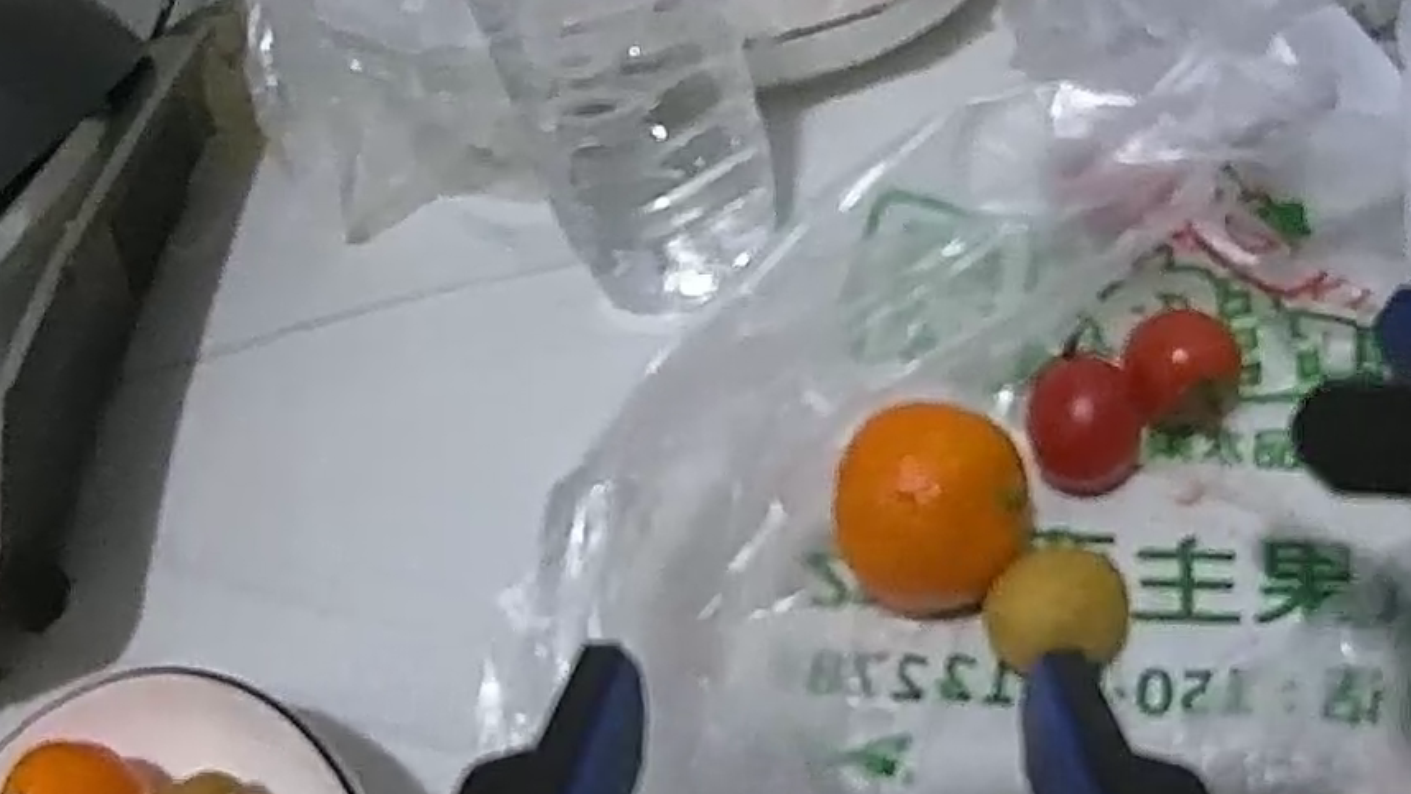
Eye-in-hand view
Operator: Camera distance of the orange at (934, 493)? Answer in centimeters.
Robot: 18.4 centimeters or so.
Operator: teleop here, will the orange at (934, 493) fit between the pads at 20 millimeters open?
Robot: nope
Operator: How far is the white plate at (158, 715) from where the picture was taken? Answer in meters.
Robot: Close to 0.188 meters.
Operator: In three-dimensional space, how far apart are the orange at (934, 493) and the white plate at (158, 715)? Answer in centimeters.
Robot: They're about 18.1 centimeters apart.
